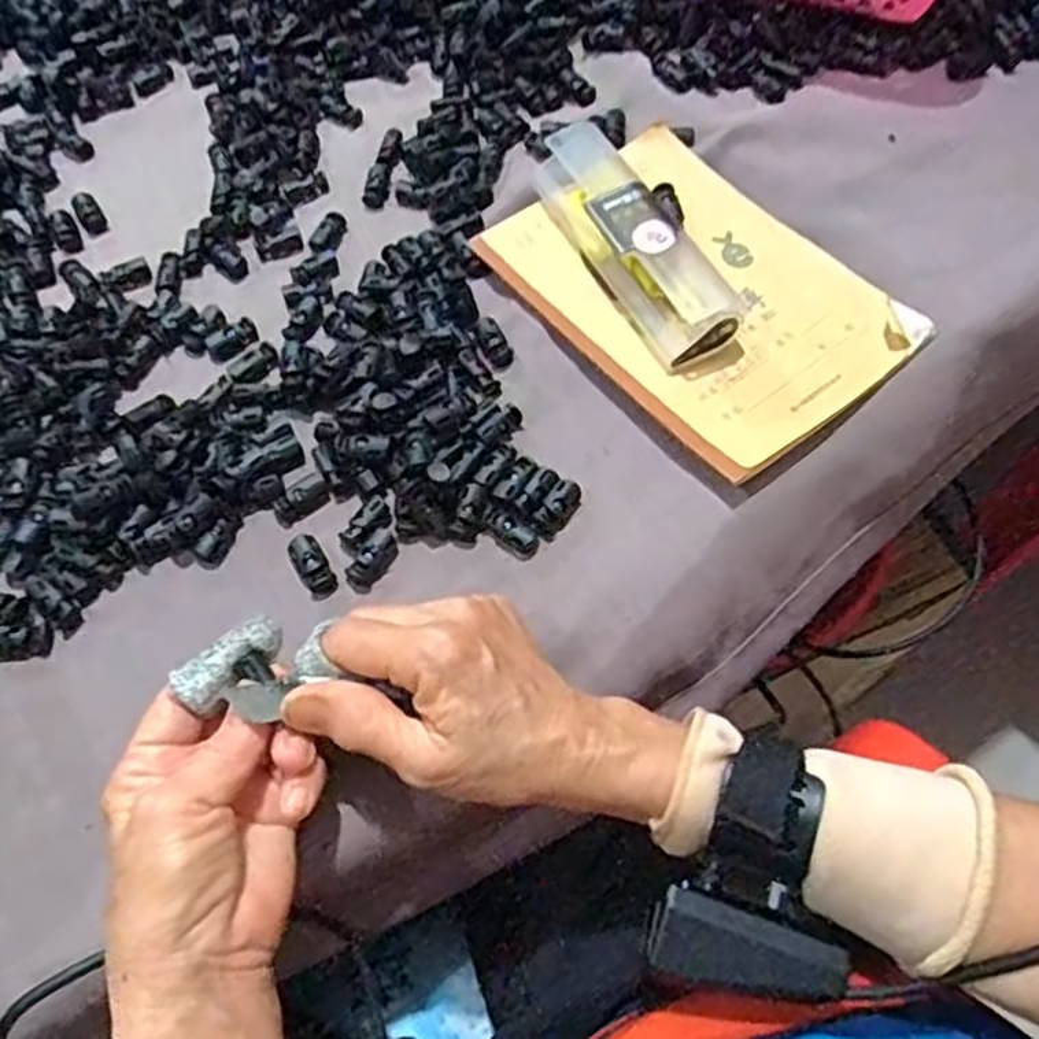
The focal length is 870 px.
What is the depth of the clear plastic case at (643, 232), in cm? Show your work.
Edges: (553, 132), (717, 350)
Physical size ≈ 14.6 cm
Apparent size = √((717 - 553)² + (350 - 132)²) = 273 px
Depth = focal length × physical size / apparent size = 870 × 14.6 / 273 = 46.5 cm
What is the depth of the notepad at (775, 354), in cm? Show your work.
Edges: (531, 203), (799, 446)
Physical size ≈ 19.6 cm
Apparent size = √((799 - 531)² + (446 - 203)²) = 362 px
Depth = focal length × physical size / apparent size = 870 × 19.6 / 362 = 47.1 cm
